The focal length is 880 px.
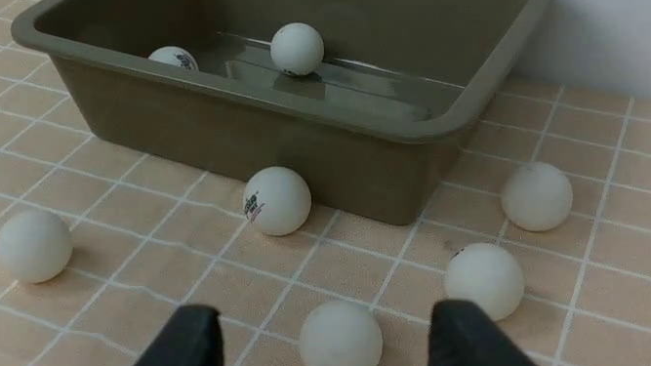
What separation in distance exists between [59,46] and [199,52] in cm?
18.3

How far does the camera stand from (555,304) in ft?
1.589

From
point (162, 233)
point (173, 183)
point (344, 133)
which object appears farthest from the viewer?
point (173, 183)

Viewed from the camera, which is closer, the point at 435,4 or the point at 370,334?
the point at 370,334

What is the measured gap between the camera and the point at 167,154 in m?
0.585

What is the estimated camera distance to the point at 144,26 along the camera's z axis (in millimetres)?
661

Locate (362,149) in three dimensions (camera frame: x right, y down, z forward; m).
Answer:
(0.020, -0.018, 0.487)

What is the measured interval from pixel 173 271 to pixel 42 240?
7.4 centimetres

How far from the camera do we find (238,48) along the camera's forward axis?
705mm

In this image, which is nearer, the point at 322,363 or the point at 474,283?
the point at 322,363

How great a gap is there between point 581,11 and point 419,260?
0.789ft

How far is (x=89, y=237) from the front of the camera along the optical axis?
0.530 meters

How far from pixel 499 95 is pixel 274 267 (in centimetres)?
24.4

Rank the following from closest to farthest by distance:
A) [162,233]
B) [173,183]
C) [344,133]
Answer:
[344,133]
[162,233]
[173,183]

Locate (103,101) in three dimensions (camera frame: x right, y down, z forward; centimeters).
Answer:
(-14.4, -5.3, 56.9)

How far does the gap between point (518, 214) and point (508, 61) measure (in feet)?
0.291

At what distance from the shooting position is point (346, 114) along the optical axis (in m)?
0.467

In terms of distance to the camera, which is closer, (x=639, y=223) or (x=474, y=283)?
(x=474, y=283)

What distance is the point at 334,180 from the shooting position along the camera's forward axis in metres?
0.522

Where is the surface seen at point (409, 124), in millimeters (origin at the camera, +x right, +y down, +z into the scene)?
(44, -31, 460)

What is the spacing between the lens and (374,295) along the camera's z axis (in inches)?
19.27

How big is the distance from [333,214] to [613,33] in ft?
0.820

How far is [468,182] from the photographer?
22.46 inches
